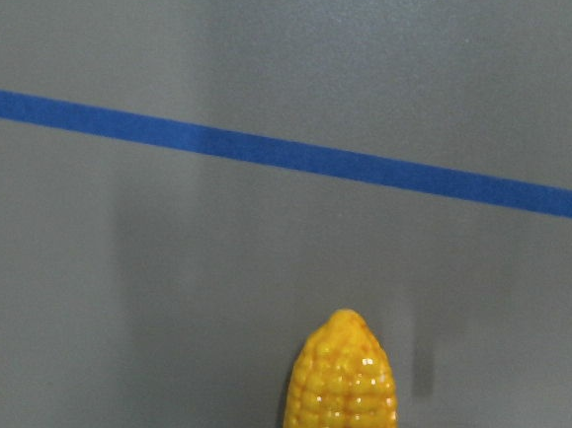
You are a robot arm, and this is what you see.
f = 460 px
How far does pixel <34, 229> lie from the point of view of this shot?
17.0cm or so.
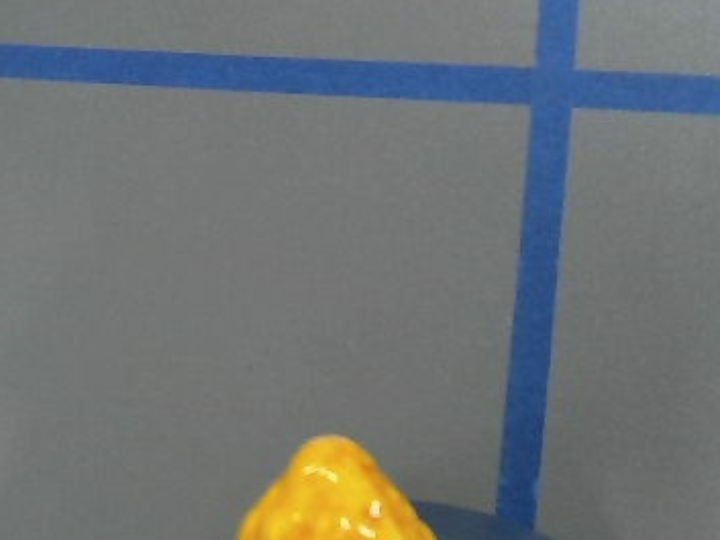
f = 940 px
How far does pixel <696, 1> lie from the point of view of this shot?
25.3cm or so.
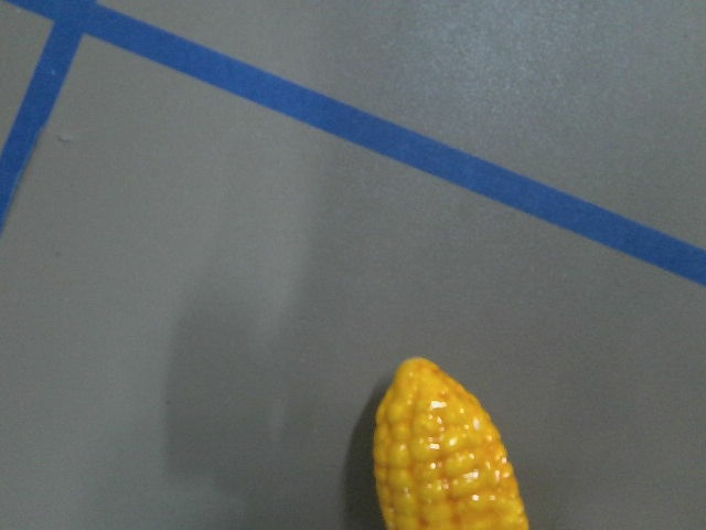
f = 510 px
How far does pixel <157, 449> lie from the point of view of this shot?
15.9cm or so.
